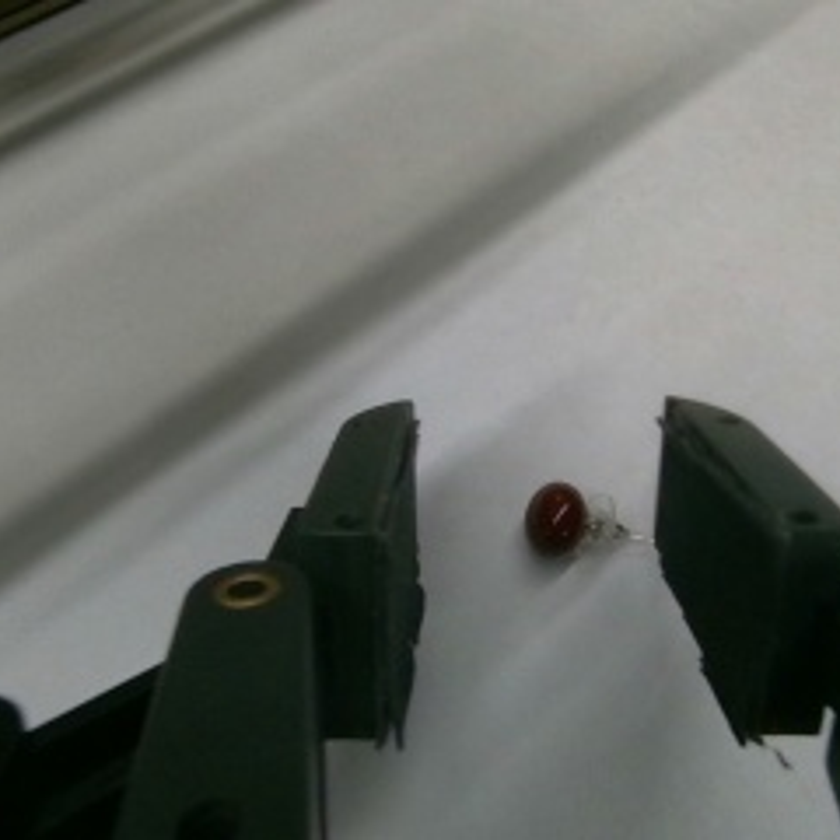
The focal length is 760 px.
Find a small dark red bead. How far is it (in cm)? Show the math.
Location: (558, 509)
Edge pixels: (556, 484), (556, 554)
Size in pixels = 554 − 484 = 70 px
True size ≈ 1.1 cm
Distance from the camera = focal length × true size ÷ size in pixels = 760 × 1.1 ÷ 70 = 11.9 cm
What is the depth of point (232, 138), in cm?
14.6
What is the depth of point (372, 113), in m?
0.151
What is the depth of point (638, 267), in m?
0.142
